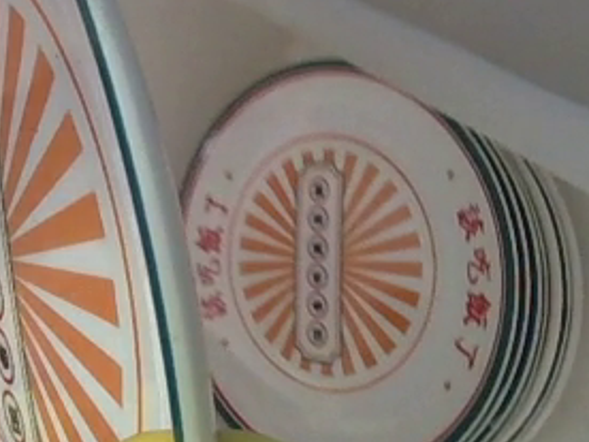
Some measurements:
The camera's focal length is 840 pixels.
Question: Between the surface at (35,188) and the surface at (523,223), what's closest to the camera? Tell me briefly.
Answer: It's the surface at (35,188).

Question: What depth does the camera see the surface at (423,253) at, in meters? Tell me briefly.
Answer: Looks like 0.338 meters.

Question: need distance the surface at (523,39) to the surface at (35,188)
Report lengths in meters. Tell me briefly.
Answer: Close to 0.274 meters.

Question: What distance separates the surface at (523,39) from the camera, in meters? Tell me briefly.
Answer: Somewhere near 0.359 meters.

